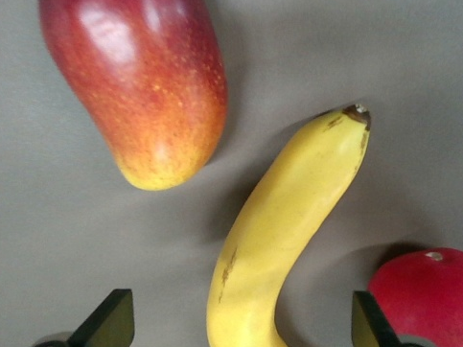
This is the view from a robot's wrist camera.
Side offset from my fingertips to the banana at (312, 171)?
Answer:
right by 32 mm
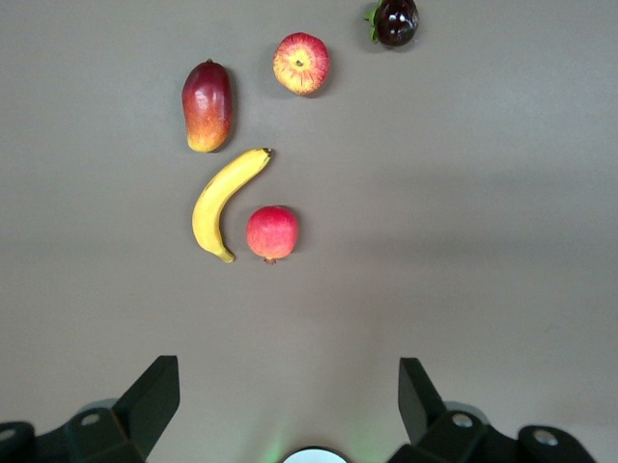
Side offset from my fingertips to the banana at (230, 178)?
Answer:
left by 109 mm
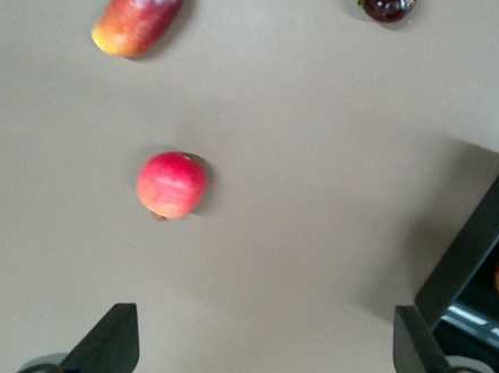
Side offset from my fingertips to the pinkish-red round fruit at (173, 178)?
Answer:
left by 128 mm
